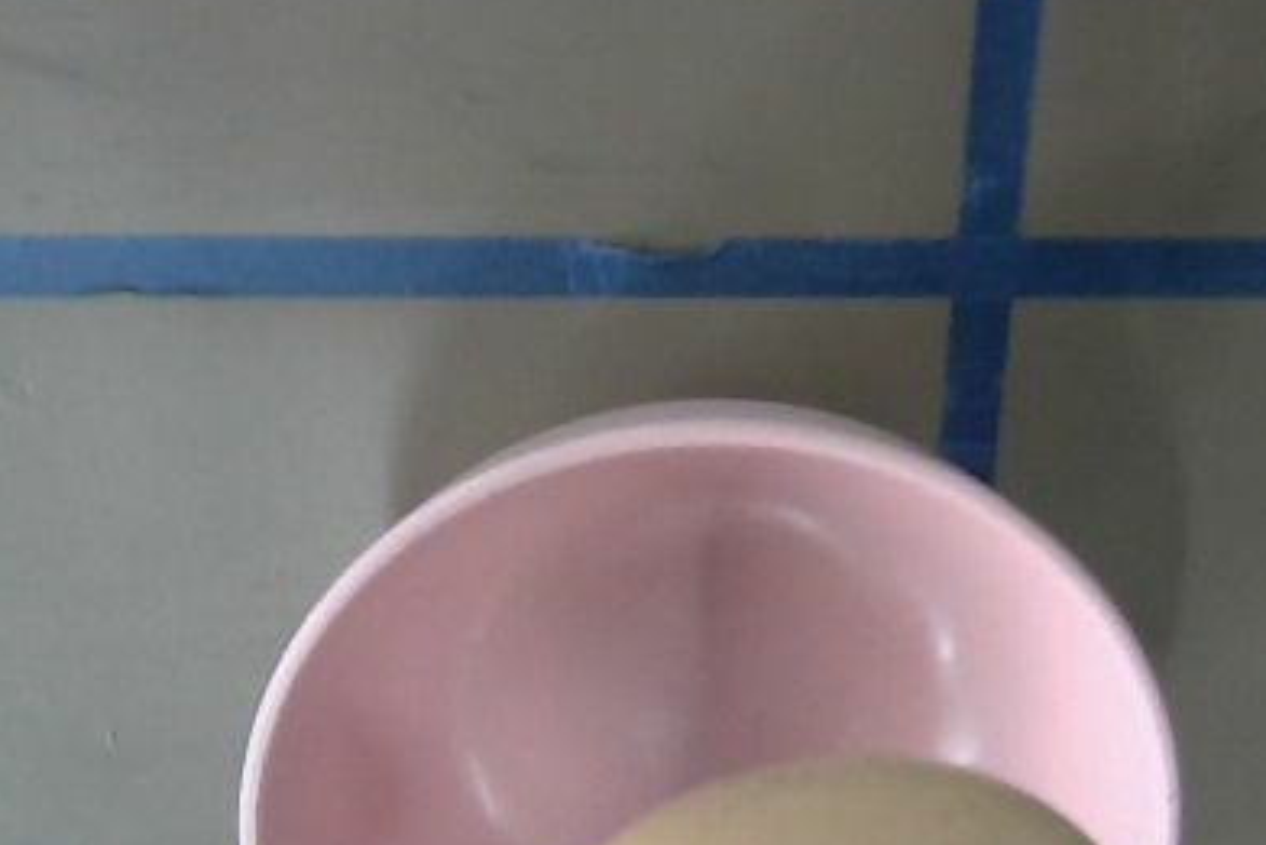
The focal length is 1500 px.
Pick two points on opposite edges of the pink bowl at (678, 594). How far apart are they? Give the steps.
Real size ~ 12.2 cm
Edges: (241, 814), (1119, 615)
Size in the image = sqrt((1119 - 241)**2 + (814 - 615)**2) = 900 px
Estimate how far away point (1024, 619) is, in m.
0.217
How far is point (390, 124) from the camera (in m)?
0.225
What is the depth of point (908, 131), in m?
0.226
